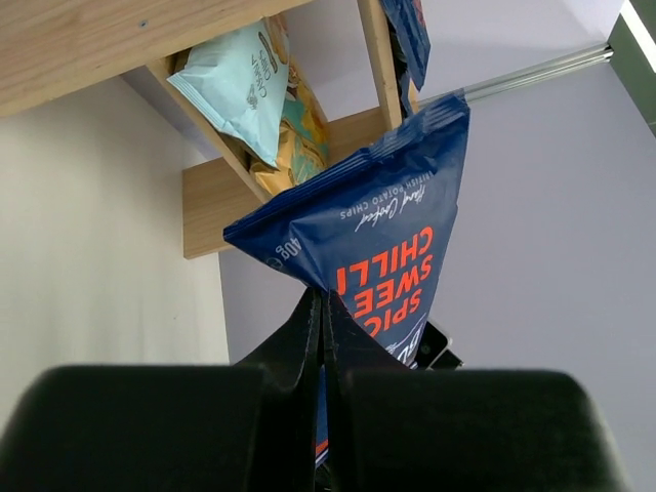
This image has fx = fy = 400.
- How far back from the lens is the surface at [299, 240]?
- approx. 13 cm
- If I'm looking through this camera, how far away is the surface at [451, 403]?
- approx. 3 cm
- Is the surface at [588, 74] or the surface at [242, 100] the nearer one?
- the surface at [242, 100]
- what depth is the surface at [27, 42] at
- approx. 41 cm
